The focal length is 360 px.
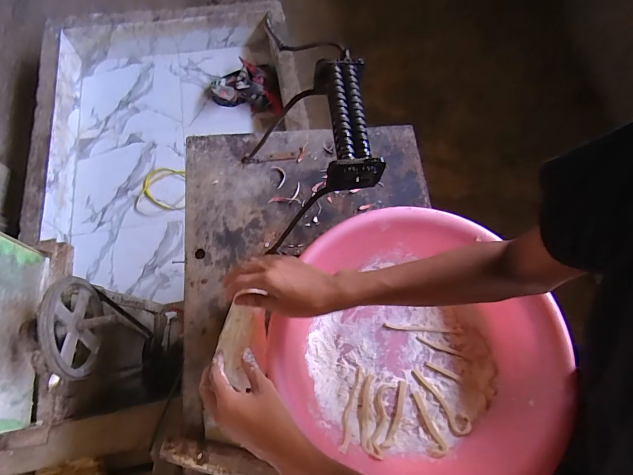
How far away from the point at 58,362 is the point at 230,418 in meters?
0.43

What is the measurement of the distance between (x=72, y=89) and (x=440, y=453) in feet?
6.75

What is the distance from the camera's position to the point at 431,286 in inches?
17.57

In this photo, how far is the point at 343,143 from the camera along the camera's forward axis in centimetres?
45.3

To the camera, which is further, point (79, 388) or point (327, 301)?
point (79, 388)

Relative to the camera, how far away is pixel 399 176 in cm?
72.4

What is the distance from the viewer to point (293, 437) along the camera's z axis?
391mm

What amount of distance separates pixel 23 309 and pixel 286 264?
23.62 inches

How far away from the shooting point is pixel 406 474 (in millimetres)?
494

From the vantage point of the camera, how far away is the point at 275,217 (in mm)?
675

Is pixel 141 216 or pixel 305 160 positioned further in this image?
pixel 141 216

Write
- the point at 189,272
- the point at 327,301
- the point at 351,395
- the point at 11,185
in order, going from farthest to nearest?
the point at 11,185 > the point at 189,272 > the point at 351,395 > the point at 327,301

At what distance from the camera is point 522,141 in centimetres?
171.9

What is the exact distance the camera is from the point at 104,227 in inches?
59.53

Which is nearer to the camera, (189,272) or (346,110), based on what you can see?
(346,110)

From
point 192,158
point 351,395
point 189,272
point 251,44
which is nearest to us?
point 351,395

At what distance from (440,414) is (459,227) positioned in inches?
11.63

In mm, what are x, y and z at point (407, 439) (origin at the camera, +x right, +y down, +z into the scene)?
(138, 308, 549)

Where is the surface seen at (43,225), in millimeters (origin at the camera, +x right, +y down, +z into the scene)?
(-1059, -48, 1338)

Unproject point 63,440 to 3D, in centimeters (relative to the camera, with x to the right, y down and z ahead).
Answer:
(-50.2, 40.2, 68.6)

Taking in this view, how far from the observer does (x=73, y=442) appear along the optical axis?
68.7 cm

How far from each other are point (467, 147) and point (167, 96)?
1.53m

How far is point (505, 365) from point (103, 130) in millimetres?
1913
